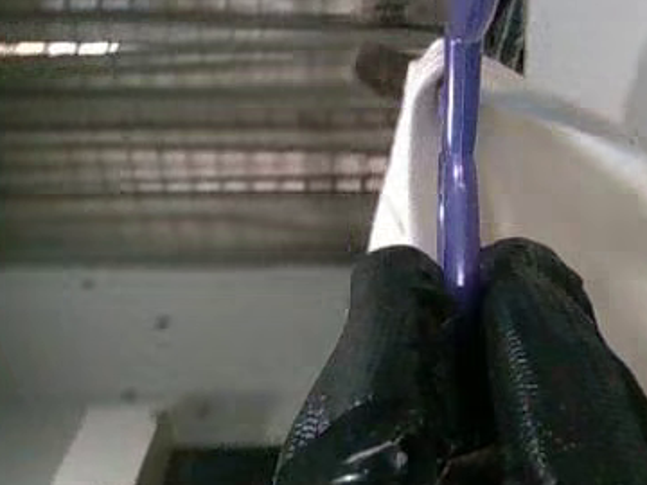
Prompt: At what distance from the camera does point column 509, row 343 appear (centimetres)?
Response: ~7.2 cm

Prompt: Kindly provide the distance between point column 568, row 351 and point column 509, row 270. Answer in centimetres.
Response: ~1.7 cm

Prompt: What's the distance from my viewpoint to point column 514, row 320 (centimetres)?
Response: ~7.4 cm

Prompt: Not the pixel distance, the real one: how far is point column 302, row 430 from point column 563, row 370 (centimetres)?
Response: ~2.5 cm

Prompt: Using depth, how far is point column 584, row 329 from point column 509, row 343 (centimetres)?
Response: ~0.8 cm

